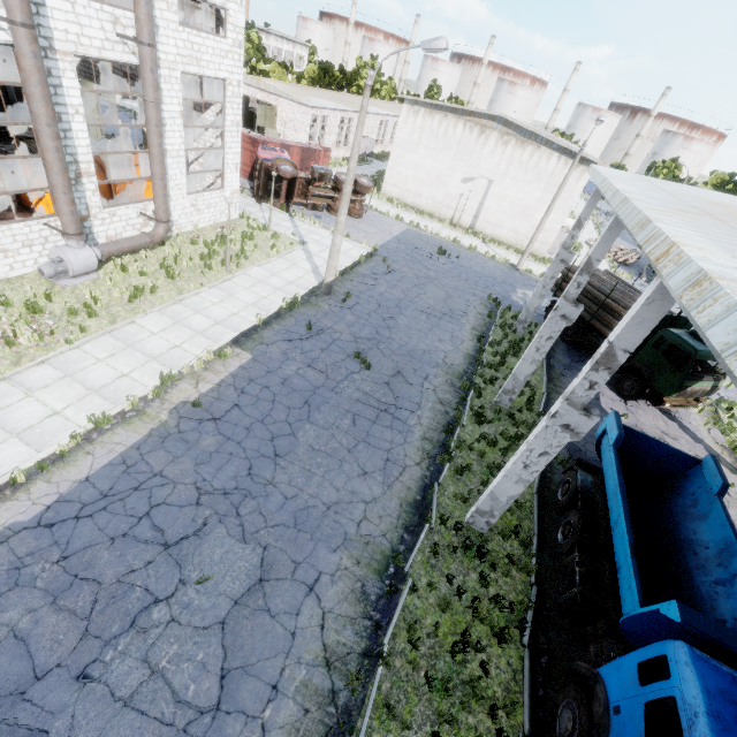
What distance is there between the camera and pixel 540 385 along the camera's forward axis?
1694 centimetres

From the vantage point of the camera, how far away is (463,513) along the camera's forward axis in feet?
34.9

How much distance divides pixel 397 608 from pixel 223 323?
11.5 meters

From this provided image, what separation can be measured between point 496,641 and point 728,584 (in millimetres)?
5145

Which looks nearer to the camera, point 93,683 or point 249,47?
point 93,683

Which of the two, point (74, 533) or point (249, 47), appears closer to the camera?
point (74, 533)

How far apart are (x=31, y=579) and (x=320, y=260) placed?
1788cm

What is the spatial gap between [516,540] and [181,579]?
8.51m

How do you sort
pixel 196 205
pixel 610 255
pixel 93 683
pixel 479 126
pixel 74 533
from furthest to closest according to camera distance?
pixel 610 255 > pixel 479 126 > pixel 196 205 > pixel 74 533 > pixel 93 683

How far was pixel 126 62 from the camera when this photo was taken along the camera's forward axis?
45.5 ft

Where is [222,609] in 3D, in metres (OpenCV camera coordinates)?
(-2.93, 4.85, 7.40)

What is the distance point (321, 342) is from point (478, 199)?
25164mm

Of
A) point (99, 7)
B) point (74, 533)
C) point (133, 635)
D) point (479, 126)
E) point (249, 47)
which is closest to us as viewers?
point (133, 635)

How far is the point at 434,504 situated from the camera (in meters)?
10.4

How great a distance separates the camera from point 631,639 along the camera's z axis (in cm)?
715

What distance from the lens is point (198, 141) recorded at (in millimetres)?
21172

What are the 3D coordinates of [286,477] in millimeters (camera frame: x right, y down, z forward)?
(-2250, 2974, 10070)

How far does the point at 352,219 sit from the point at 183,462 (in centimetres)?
2369

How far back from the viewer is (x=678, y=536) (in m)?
9.40

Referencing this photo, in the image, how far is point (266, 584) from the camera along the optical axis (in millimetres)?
7984

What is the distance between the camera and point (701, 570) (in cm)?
853

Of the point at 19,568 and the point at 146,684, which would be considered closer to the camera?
the point at 146,684

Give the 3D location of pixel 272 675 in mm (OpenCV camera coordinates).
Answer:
(-1791, 5716, 6863)
